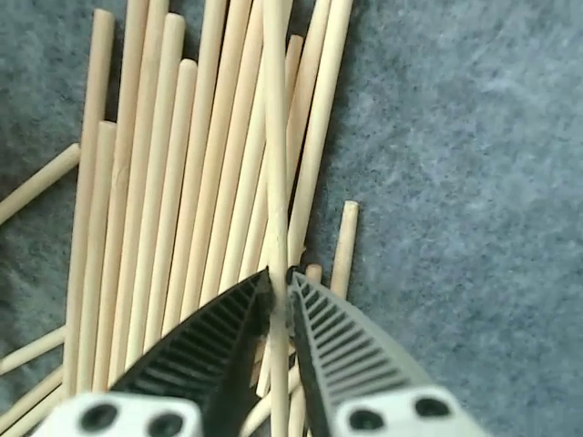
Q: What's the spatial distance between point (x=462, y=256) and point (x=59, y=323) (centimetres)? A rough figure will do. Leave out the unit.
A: 15
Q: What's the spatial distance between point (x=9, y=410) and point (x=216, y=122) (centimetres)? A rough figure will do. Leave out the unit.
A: 15
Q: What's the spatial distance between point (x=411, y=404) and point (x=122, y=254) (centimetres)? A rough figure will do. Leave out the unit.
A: 10
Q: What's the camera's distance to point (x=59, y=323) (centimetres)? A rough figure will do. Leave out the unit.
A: 16
